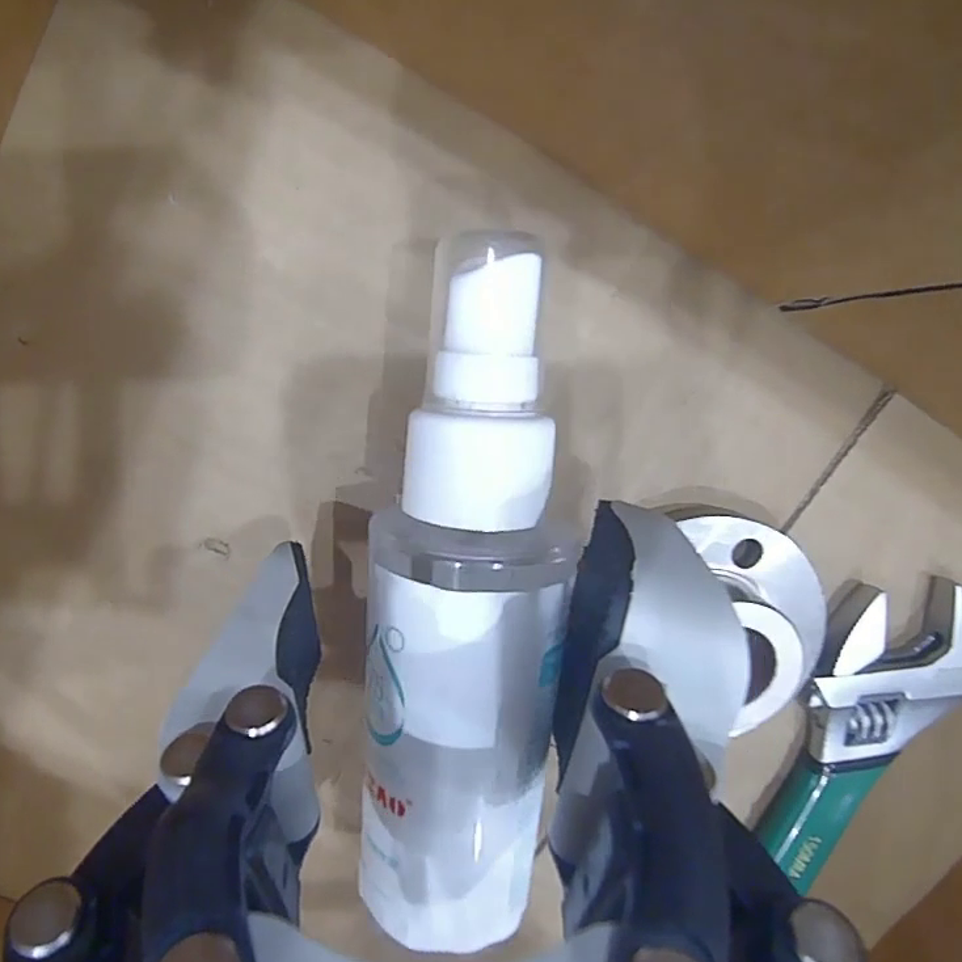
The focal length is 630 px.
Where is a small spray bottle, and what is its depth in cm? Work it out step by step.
Location: (468, 579)
Endpoints: (369, 588), (567, 595)
Apparent size = sqrt((567 - 369)^2 + (595 - 588)^2) = 198 px
Physical size ≈ 3.2 cm
Depth = focal length * physical size / apparent size = 630 * 3.2 / 198 = 10.2 cm
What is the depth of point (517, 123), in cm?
10.9
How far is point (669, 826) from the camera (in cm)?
6.8
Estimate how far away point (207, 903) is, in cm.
6.3
